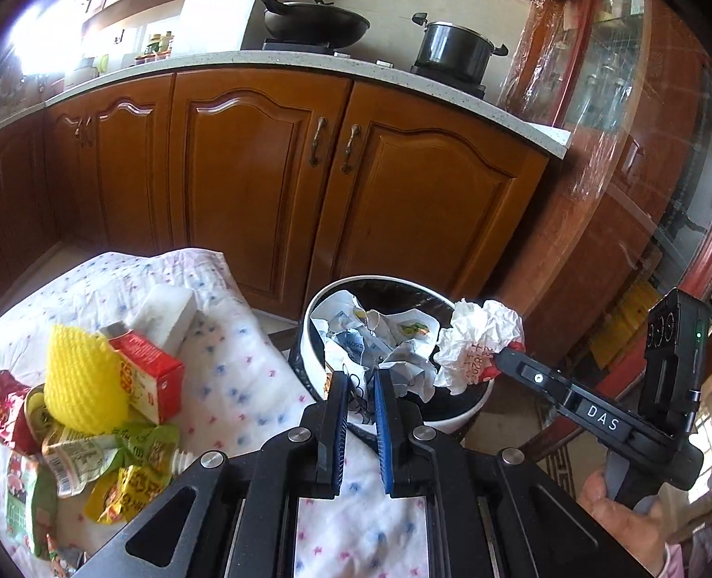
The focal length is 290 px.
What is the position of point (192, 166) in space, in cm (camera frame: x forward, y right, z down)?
(61.0, -41.6, -31.9)

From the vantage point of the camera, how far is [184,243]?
75.9cm

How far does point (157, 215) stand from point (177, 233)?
9.5 cm

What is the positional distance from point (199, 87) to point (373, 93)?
0.41 meters

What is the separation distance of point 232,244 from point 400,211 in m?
0.45

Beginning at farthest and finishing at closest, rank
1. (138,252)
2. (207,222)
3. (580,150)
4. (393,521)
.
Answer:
1. (138,252)
2. (207,222)
3. (580,150)
4. (393,521)

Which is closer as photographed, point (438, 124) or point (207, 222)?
point (438, 124)

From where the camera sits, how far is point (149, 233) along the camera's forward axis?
0.75 metres

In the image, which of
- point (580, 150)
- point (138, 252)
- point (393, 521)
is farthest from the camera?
point (138, 252)

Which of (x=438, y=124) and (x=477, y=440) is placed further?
(x=477, y=440)

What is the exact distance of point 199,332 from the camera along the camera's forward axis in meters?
0.26

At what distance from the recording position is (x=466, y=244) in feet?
2.10

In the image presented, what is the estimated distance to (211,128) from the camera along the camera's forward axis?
0.55m

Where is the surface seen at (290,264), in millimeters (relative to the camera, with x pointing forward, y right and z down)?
(750, -171, -65)

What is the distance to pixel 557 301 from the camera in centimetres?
63.2

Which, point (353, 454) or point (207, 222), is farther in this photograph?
point (207, 222)

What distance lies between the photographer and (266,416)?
8.39 inches

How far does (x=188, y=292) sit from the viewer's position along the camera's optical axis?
266 mm

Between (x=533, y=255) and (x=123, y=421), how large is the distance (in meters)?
0.84

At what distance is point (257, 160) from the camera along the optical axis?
58.8 centimetres

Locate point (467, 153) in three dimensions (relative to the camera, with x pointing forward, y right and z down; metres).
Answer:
(0.517, 0.225, -0.281)

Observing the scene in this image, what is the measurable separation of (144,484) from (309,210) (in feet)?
2.01

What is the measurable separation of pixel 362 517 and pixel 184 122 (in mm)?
811
